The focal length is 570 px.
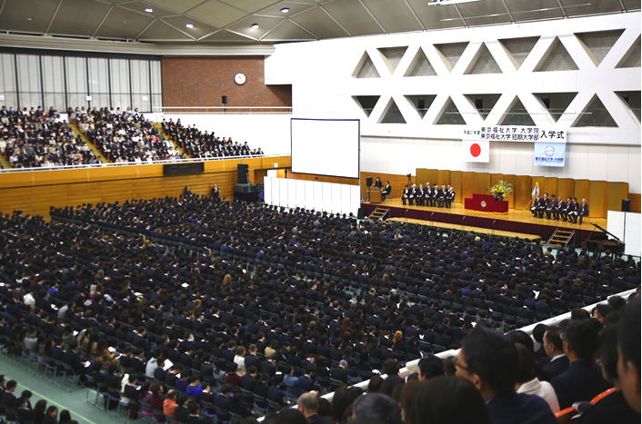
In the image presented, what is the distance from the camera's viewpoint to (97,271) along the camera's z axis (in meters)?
15.2

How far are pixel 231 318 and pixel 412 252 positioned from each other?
7.49 metres

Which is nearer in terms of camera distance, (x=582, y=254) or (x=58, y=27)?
(x=582, y=254)

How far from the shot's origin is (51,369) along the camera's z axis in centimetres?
1172

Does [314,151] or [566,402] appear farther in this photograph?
[314,151]

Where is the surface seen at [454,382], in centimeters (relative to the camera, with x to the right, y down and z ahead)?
(58, 74, 244)

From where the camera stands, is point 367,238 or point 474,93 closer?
point 367,238

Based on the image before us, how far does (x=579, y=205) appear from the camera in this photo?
82.1 ft

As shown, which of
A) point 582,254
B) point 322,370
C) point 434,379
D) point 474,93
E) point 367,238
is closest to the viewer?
point 434,379

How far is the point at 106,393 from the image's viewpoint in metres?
9.83

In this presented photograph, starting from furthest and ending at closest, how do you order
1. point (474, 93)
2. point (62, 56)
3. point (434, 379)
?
point (62, 56)
point (474, 93)
point (434, 379)

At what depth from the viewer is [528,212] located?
27797 millimetres

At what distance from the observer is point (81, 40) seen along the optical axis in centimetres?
3553

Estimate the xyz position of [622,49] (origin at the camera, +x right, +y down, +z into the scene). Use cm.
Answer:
(1315, -710, 2466)

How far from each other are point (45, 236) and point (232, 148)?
17513 millimetres

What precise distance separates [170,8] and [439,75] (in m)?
15.7

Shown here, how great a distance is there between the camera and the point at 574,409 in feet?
12.2

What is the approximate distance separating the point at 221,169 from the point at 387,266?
19.9 meters

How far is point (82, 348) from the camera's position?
1106 centimetres

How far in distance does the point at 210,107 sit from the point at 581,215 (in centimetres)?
2516

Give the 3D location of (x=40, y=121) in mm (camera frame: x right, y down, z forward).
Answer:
(-15718, -5095, 31672)

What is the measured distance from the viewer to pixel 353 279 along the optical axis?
1559 cm

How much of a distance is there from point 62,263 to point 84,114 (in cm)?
2077
